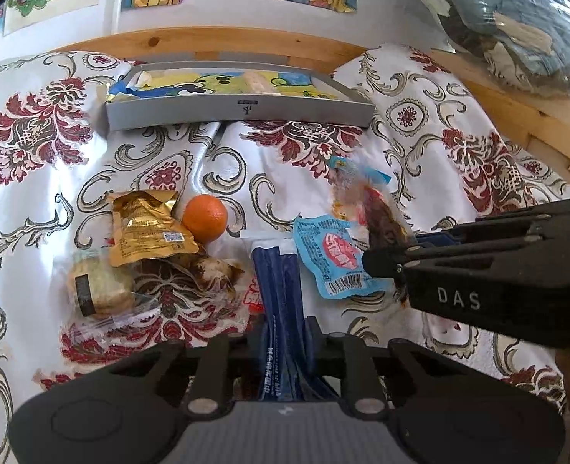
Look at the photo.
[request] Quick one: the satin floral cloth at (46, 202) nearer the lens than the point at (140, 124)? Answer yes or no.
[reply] Yes.
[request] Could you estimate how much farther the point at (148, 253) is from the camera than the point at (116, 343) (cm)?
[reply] 2.5 cm more distance.
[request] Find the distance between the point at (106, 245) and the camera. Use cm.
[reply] Approximately 20.2 cm.
